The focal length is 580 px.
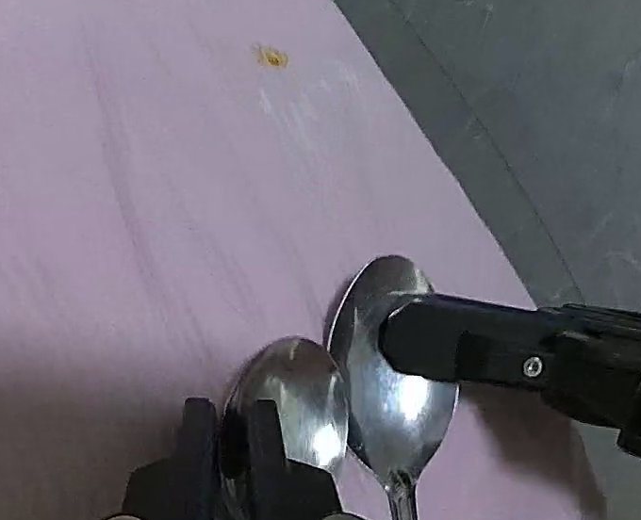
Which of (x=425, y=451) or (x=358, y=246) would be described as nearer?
(x=425, y=451)

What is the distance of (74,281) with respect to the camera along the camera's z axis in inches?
4.82

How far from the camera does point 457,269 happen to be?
0.195 m

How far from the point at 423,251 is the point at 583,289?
16.68 inches

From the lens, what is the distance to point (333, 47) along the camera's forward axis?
0.230m

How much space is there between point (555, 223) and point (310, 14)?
1.348 ft

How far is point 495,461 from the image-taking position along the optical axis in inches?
6.25

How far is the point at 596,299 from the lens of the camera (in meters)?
0.531

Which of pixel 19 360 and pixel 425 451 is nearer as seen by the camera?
pixel 19 360

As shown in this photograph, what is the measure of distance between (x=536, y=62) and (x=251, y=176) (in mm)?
482

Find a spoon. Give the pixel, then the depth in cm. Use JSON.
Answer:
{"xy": [299, 401], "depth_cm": 12.7}

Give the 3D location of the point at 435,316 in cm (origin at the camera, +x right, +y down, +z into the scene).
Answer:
(2.9, 1.4, 14.4)

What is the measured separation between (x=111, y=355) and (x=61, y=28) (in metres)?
0.109

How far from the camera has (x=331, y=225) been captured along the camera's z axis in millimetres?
174

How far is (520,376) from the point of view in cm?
13.5

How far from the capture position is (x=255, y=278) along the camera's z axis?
14.9 centimetres

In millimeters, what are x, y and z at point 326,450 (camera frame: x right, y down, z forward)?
(2, 43, 127)
